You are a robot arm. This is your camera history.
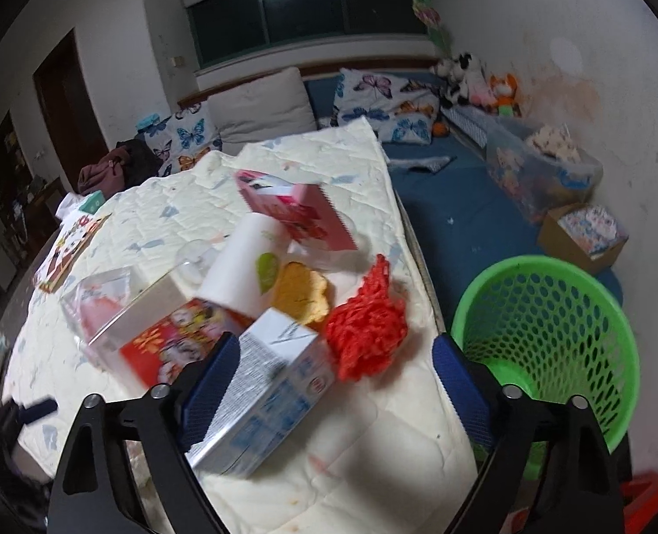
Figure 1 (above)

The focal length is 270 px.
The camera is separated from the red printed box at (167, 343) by 6 inches.
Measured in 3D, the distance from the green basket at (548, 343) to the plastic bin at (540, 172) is 22 inches.
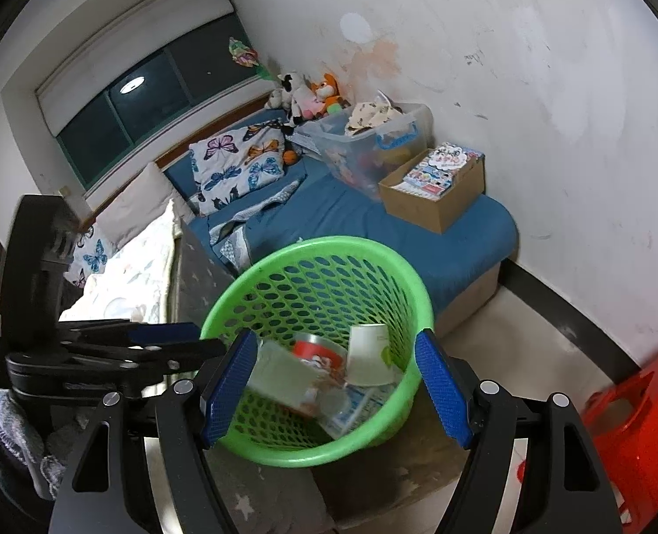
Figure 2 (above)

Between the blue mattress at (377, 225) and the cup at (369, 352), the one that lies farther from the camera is the blue mattress.
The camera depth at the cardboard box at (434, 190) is 27 inches.
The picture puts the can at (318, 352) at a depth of 14 inches.
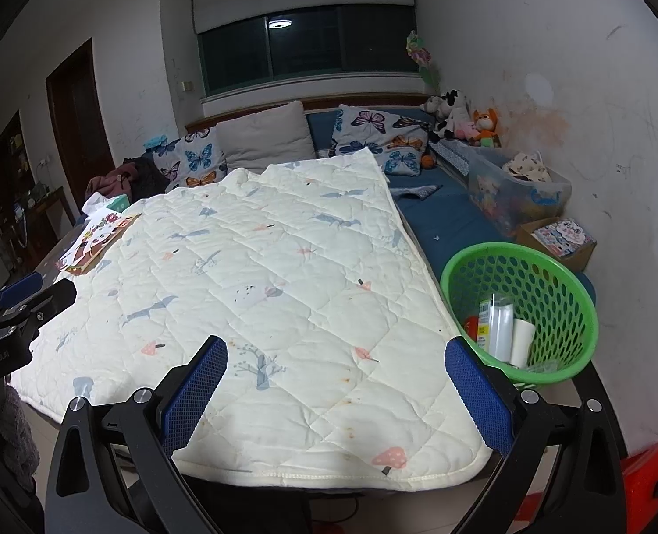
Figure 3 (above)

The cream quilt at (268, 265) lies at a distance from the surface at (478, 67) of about 65 inches.
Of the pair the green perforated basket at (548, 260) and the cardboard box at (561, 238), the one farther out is the cardboard box.
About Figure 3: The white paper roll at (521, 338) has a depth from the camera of 15 inches.
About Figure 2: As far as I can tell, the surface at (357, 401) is 13 inches from the camera.
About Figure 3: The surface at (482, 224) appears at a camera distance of 37 inches.
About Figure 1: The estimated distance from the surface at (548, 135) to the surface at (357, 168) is 29 inches.
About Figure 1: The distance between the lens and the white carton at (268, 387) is 5 inches.
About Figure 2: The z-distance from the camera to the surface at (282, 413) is 14 inches.
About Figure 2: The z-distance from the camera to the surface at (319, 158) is 53 inches.
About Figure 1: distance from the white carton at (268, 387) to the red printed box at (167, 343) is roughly 3 inches
